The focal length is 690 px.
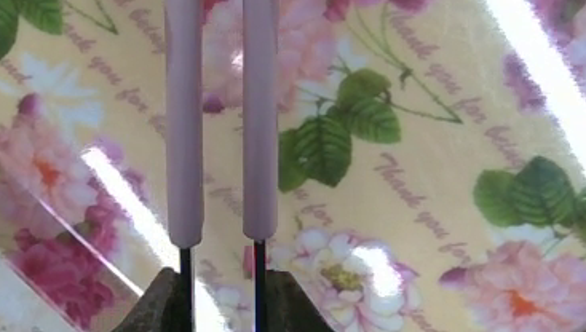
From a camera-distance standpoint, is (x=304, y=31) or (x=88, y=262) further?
(x=88, y=262)

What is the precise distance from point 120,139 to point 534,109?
0.323ft

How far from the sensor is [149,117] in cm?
16.9

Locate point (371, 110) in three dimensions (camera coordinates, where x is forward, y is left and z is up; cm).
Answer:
(16.3, -1.8, 1.3)

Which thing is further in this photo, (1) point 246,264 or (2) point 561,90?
(1) point 246,264

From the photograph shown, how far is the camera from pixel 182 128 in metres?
0.152

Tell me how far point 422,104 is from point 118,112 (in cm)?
7.3

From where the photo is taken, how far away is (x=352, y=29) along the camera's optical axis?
6.21 inches

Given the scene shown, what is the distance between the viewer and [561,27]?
0.154m

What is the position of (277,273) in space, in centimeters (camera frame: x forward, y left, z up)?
(14.2, 0.4, -2.2)

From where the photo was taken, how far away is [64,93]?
0.556ft

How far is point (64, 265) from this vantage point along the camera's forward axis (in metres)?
0.178

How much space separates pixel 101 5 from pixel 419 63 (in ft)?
0.247

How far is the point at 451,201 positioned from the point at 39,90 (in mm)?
105

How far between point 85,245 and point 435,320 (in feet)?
0.308

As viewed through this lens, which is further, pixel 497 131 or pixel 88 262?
pixel 88 262

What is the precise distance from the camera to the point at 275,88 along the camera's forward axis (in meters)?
0.156

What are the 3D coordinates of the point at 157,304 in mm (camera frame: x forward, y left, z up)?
(117, 23, -24)

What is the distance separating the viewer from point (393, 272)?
6.88 inches

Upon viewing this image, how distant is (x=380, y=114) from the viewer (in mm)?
163

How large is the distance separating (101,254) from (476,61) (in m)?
0.107
